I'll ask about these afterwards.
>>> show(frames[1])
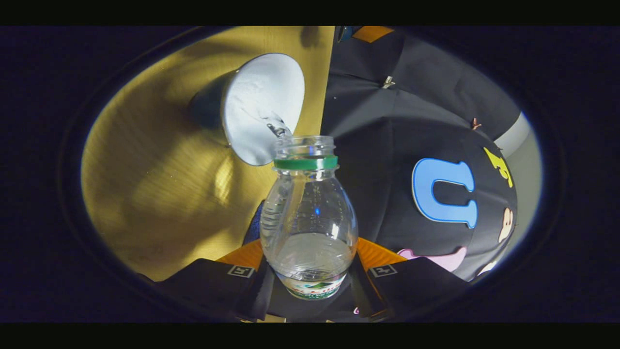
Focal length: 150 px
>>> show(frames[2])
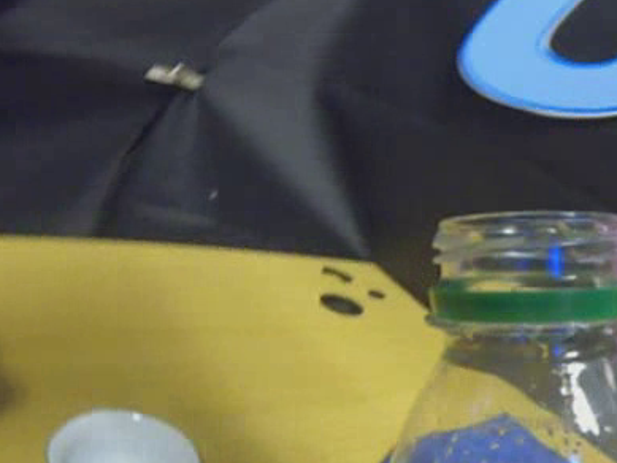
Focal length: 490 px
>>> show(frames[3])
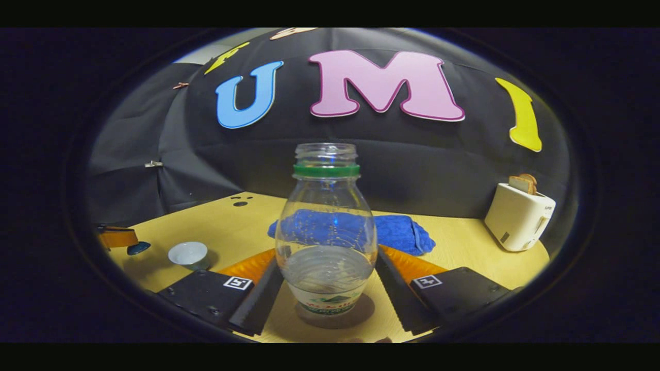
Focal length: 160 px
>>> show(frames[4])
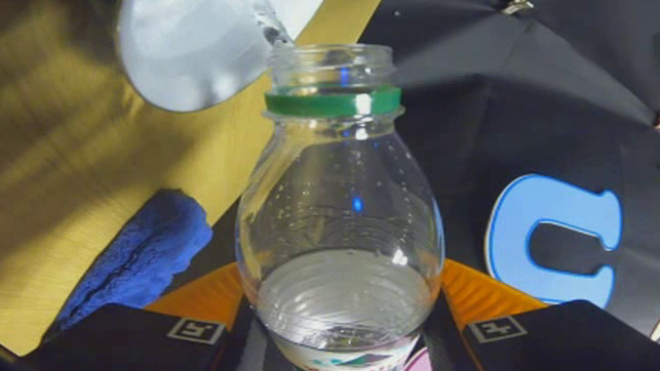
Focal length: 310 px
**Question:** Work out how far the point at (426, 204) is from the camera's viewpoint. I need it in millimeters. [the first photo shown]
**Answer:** 360

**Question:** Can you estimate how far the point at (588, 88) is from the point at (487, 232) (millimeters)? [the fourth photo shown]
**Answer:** 443

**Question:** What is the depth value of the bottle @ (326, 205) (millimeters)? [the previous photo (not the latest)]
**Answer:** 84

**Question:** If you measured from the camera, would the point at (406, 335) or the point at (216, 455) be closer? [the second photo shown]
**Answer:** point at (216, 455)

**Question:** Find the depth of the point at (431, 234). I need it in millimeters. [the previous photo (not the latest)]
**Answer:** 306

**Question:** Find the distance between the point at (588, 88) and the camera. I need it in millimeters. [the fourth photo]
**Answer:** 450

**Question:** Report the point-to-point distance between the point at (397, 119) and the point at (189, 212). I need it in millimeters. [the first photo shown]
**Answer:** 701

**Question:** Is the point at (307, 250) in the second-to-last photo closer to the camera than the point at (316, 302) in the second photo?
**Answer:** Yes.

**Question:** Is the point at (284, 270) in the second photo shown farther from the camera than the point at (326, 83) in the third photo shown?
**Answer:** Yes.

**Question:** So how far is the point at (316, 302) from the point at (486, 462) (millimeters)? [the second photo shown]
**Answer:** 508

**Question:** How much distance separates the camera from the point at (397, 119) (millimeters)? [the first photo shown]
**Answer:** 469

